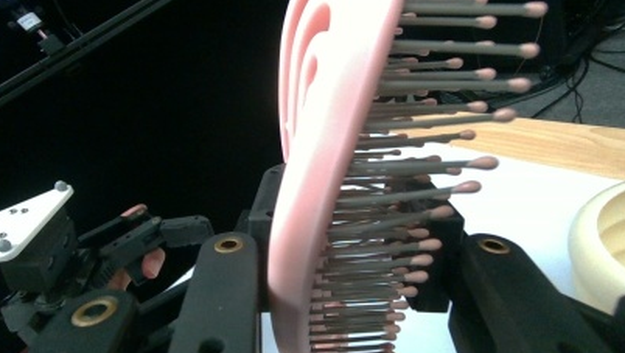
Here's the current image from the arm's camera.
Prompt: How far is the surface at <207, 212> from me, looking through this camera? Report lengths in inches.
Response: 45.5 inches

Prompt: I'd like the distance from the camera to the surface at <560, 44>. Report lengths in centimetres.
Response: 129.1 centimetres

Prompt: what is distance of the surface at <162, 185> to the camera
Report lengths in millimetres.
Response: 1041 millimetres

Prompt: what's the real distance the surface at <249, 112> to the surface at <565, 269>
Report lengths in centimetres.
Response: 101.8 centimetres

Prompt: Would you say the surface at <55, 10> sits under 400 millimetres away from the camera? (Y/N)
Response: N

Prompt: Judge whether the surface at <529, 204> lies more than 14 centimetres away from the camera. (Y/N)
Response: Y

